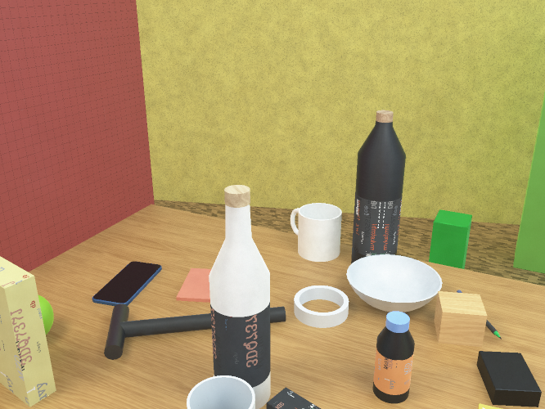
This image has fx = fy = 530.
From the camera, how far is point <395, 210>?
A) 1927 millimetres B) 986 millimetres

B)

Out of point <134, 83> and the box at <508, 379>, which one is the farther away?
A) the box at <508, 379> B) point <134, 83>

B)

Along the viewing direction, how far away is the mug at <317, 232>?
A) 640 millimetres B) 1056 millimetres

B)

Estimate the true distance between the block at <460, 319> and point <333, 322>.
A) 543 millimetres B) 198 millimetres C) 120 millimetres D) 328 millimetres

B)

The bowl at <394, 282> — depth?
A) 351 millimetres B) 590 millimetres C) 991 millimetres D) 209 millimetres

C)

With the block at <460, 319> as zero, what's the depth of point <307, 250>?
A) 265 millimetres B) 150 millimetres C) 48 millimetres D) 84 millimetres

A)

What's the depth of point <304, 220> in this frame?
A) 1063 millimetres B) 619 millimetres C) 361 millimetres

A)

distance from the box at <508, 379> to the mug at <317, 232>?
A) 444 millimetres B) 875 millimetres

A)

